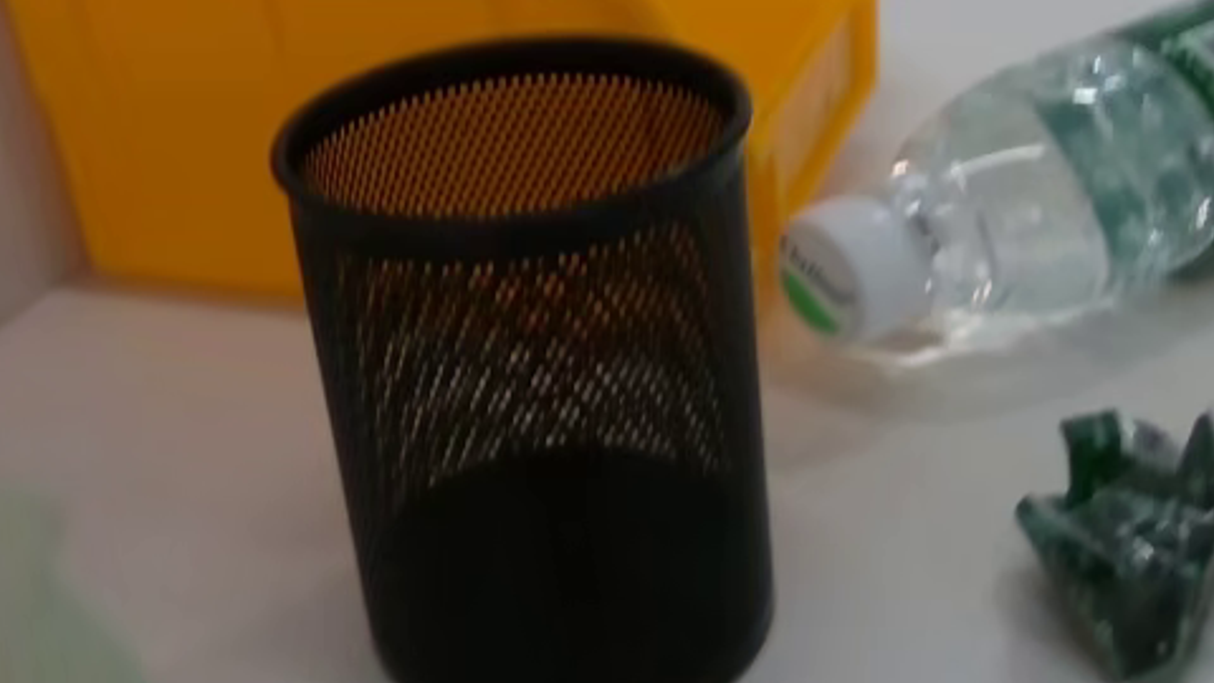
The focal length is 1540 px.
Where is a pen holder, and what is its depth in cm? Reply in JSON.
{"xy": [532, 383], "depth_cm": 24.8}
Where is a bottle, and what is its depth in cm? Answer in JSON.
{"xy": [1048, 196], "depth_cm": 34.4}
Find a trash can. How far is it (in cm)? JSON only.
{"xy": [567, 560], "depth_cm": 26.2}
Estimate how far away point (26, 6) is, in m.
0.417
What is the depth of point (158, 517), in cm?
34.8
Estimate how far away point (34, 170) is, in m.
0.448
